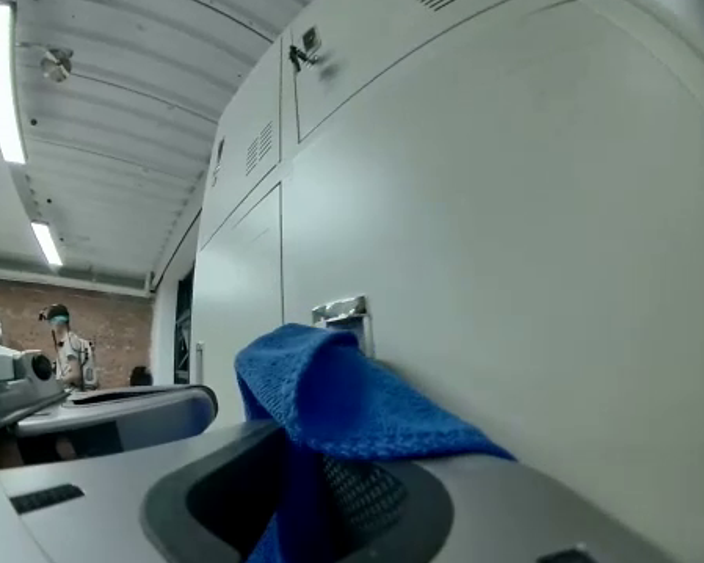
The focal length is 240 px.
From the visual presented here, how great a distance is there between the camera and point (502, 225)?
0.10 metres

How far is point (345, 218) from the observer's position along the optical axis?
166 mm

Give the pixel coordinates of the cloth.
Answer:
[336, 413]

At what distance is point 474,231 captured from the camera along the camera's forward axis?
112 mm

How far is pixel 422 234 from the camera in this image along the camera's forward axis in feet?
0.42

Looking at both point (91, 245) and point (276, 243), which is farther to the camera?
point (91, 245)

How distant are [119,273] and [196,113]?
3640 mm

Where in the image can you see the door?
(551, 226)

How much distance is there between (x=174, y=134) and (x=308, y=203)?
86.42 inches

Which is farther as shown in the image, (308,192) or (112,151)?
(112,151)

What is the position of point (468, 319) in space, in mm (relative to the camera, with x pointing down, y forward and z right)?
(16, 106, 53)

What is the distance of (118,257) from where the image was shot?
2829 millimetres

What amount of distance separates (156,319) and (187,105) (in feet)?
11.22

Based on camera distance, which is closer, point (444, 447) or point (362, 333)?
point (444, 447)

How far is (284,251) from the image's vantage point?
0.672 feet

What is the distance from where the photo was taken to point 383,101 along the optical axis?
0.537ft

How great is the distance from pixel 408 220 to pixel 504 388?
0.10m

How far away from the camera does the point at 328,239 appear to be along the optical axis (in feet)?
0.56

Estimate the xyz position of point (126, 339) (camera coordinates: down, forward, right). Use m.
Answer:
(0.979, 2.988, -4.025)
